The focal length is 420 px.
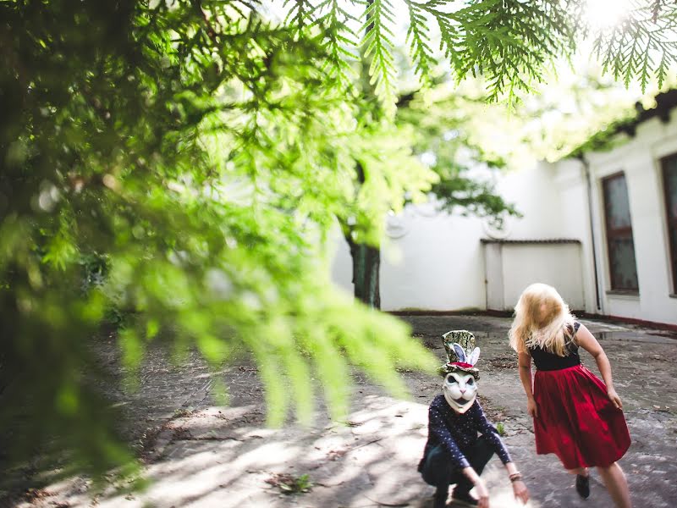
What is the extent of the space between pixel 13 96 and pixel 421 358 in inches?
47.2

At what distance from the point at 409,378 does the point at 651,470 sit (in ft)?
10.6

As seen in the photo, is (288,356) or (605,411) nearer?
(288,356)

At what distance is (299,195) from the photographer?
7.87ft

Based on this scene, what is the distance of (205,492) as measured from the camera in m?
3.00

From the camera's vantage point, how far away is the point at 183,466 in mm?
3442

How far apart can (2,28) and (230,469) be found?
3218mm

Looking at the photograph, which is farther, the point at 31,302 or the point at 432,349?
the point at 432,349

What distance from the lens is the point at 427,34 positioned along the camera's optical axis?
1598 mm

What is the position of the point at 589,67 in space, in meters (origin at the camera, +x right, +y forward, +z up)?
(4.16, 6.80, 3.09)

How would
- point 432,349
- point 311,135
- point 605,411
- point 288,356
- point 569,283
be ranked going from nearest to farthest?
point 288,356, point 311,135, point 605,411, point 432,349, point 569,283

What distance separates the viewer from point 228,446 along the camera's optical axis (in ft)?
12.5

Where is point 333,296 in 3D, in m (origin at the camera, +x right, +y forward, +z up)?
(-0.01, 1.35, -0.14)

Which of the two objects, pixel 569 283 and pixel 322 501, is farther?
pixel 569 283

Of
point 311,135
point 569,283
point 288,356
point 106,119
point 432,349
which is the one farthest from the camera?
point 569,283

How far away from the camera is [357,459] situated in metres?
3.49

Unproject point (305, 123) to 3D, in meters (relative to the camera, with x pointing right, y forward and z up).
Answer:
(-0.16, 2.09, 0.65)

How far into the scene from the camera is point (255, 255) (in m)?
1.47

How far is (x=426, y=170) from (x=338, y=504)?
7.42 feet

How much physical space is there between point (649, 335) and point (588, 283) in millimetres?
4366

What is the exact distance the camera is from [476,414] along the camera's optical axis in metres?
2.65

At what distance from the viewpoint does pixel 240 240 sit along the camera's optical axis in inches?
60.2

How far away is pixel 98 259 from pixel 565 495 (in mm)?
3565
